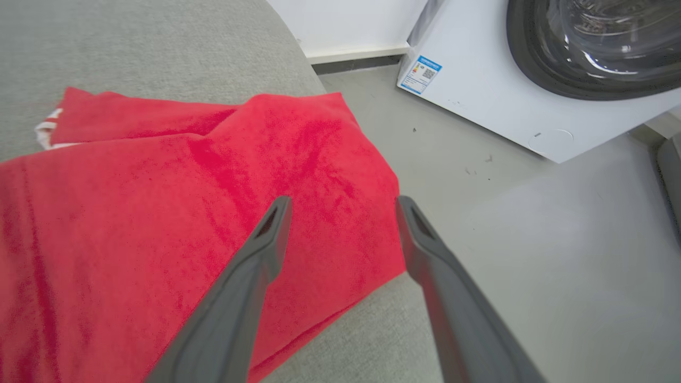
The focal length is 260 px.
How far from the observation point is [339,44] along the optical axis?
0.721 metres

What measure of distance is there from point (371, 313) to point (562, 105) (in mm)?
988

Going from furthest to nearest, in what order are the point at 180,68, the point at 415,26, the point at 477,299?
the point at 415,26, the point at 180,68, the point at 477,299

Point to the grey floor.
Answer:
(532, 224)

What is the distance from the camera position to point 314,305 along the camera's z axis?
0.149m

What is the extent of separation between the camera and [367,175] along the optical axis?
174 millimetres

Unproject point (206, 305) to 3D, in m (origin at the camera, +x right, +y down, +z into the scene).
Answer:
(-0.033, 0.028, 0.063)

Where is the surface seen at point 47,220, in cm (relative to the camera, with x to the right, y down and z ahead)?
(-13.3, 1.5, 11.2)

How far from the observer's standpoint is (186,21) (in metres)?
0.235

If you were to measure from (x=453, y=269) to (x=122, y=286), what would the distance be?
0.138 metres

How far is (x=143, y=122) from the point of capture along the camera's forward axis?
161 mm

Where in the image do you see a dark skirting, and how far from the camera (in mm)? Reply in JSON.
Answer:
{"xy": [356, 63], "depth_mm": 840}

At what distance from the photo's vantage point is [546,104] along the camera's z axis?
81.5cm

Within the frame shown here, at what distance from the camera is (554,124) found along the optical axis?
86.8 centimetres

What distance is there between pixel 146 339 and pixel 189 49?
0.718 ft

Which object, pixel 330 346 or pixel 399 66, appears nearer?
pixel 330 346

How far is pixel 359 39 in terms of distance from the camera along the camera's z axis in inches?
29.23

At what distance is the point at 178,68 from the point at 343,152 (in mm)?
153

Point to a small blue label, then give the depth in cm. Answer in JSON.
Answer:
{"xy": [421, 75], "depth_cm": 85.1}

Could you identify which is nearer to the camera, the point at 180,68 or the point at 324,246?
the point at 324,246
